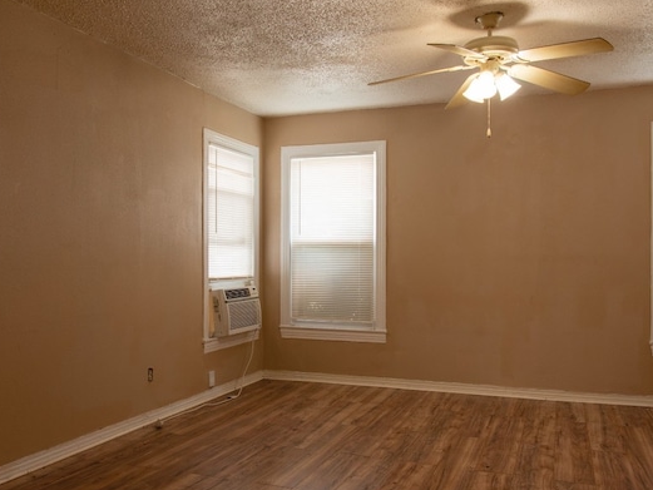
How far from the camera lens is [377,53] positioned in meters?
4.33

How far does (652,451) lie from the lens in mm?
3910

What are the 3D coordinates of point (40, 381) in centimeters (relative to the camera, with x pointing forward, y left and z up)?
(350, 161, -77)

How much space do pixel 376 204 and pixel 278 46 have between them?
6.90 ft

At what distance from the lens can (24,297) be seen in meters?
3.40

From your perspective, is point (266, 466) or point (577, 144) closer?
point (266, 466)

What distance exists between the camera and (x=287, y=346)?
6.13m

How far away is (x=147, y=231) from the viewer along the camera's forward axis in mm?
4432

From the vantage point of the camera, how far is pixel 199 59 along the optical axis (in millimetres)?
4376

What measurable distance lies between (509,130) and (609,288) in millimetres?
1545

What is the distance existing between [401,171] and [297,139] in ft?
3.53

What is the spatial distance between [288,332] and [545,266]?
2.42 meters

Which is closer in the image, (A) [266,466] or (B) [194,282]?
(A) [266,466]

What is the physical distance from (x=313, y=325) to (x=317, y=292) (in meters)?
0.32

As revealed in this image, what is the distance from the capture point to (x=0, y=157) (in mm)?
3264

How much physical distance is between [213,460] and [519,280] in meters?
3.07

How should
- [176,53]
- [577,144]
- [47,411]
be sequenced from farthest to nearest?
[577,144], [176,53], [47,411]

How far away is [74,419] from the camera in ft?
12.3

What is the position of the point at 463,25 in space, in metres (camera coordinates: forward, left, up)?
(3.86, -0.82, 1.32)

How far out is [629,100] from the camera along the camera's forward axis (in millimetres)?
5210

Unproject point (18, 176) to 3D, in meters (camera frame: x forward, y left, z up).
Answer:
(3.37, 1.67, 0.37)

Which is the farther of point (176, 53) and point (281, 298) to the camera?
point (281, 298)

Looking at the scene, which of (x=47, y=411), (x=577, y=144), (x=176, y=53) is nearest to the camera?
(x=47, y=411)
